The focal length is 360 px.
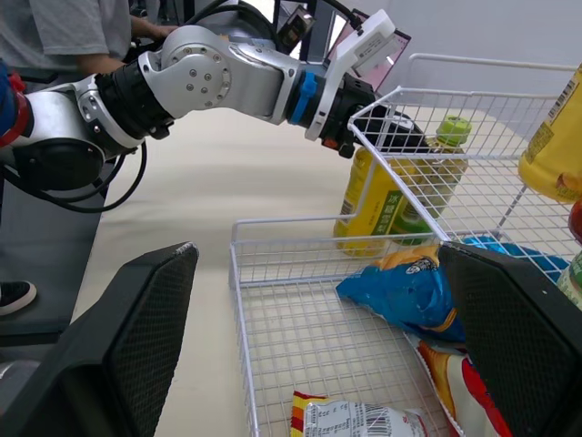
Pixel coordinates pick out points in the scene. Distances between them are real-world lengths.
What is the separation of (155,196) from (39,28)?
27.98 inches

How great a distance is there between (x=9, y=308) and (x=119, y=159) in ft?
3.05

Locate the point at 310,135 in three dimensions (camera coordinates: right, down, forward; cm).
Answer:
(1.6, -7.5, 32.0)

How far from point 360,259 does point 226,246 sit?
14.2 cm

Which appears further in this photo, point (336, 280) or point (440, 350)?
point (336, 280)

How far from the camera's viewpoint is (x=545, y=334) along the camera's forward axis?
0.06 meters

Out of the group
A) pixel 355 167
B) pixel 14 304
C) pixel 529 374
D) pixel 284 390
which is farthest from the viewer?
pixel 14 304

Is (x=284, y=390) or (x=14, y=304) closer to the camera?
(x=284, y=390)

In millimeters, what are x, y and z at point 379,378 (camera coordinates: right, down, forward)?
(68, 125, 278)

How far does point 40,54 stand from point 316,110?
3.061 ft

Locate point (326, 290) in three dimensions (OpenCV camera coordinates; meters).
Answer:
(0.033, 0.069, 0.345)

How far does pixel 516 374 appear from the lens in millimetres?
69

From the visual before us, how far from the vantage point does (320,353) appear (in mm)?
291

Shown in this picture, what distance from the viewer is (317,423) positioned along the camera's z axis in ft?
0.76

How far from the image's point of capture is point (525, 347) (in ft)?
0.22

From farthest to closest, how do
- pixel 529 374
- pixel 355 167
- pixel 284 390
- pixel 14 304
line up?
pixel 14 304 > pixel 355 167 > pixel 284 390 > pixel 529 374

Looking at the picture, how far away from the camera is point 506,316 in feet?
0.23

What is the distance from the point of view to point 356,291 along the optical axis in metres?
0.31

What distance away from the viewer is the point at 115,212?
38.9cm

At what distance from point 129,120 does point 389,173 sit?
0.22m

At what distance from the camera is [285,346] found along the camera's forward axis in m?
0.29

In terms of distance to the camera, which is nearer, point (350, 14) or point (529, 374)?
point (529, 374)

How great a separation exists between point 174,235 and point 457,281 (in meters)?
0.33
